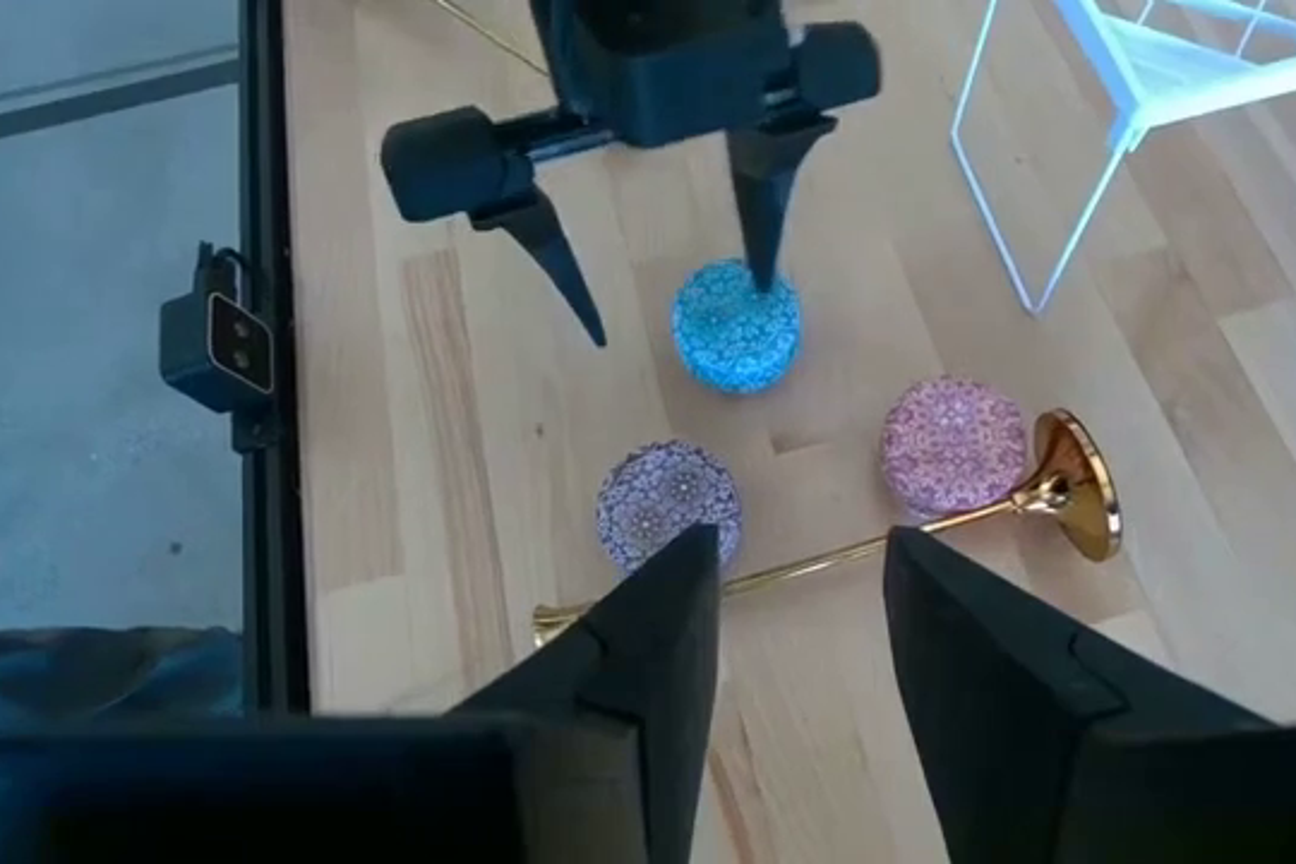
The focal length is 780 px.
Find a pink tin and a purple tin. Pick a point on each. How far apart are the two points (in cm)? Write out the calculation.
Pink tin: pixel (956, 445), depth ≈ 33.9 cm
Purple tin: pixel (670, 500), depth ≈ 33.9 cm
Gap across the image ≈ 12.6 cm
Depth gap = 33.9 - 33.9 = 0.0 cm
Total distance = sqrt(gap across the image^2 + depth gap^2) = sqrt(12.6^2 + 0.0^2) = 12.6 cm
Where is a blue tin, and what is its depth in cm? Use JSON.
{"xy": [740, 325], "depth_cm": 36.8}
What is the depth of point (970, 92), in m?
0.461
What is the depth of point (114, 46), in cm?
167.1
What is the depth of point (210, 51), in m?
1.647
